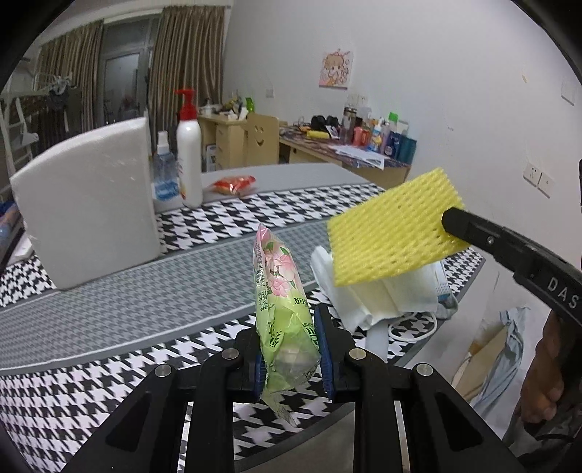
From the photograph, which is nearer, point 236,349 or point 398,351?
point 236,349

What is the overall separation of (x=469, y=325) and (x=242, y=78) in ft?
10.61

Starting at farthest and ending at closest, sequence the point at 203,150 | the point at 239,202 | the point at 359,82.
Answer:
the point at 203,150 > the point at 359,82 > the point at 239,202

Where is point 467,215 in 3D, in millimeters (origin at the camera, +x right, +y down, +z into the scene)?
(112, -24, 111)

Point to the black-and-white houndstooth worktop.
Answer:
(73, 400)

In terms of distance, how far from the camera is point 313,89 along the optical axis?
4.660ft

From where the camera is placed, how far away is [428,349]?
0.19 m

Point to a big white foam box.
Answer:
[87, 207]

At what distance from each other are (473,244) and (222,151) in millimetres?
2043

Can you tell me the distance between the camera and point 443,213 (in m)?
0.13

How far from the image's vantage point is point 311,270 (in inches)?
10.49

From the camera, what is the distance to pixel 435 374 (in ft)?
0.20

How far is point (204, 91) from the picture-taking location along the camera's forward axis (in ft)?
8.77

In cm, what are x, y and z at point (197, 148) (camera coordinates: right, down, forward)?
(-14.6, -16.1, 29.5)

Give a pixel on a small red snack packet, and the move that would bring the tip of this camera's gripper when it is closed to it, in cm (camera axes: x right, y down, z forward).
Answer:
(233, 184), offset (-11.0, -16.3, 26.2)

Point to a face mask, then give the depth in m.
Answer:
(381, 298), 0.191 m

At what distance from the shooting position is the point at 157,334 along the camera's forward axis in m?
0.17

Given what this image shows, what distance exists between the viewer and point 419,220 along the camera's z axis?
0.472 ft

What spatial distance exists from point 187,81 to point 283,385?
12.925 feet

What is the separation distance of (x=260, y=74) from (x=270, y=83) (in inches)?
11.60

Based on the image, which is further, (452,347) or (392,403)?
(452,347)
